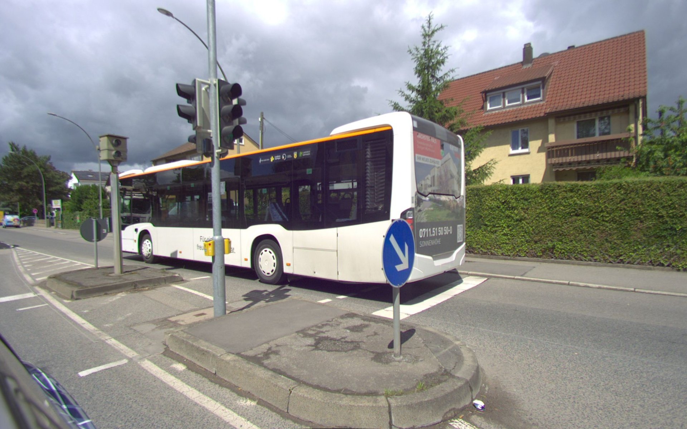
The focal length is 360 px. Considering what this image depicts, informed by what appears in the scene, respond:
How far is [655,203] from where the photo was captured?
7891 mm

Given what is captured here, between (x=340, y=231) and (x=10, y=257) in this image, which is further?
(x=10, y=257)

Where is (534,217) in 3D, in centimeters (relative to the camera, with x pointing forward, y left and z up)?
(951, -523, -10)

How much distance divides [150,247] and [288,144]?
6480 millimetres

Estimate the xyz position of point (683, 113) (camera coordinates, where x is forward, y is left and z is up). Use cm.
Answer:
(1631, -1576, 446)

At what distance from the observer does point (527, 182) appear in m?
9.60

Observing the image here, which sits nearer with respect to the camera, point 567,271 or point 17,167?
point 567,271

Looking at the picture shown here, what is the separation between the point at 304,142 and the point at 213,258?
12.6 ft

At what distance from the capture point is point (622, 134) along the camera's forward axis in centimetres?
1667

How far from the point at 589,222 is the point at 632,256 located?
1.09 meters

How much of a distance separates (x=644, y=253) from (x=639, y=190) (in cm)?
140

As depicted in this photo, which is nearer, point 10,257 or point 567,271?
point 567,271

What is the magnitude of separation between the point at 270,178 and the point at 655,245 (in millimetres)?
8868

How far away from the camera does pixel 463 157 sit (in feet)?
19.4

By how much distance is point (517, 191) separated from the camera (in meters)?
9.72

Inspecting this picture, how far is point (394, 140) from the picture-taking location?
18.5 feet

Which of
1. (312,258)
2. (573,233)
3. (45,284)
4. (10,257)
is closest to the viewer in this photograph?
(312,258)

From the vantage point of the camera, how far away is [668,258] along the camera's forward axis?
782 cm

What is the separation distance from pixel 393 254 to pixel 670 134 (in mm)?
18175

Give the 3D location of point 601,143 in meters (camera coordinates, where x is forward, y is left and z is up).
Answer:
(17.44, -12.87, 3.31)

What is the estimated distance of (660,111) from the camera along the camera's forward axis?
16.1 m

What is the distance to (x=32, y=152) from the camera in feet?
183

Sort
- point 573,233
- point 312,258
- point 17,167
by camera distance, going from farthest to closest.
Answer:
point 17,167 → point 573,233 → point 312,258
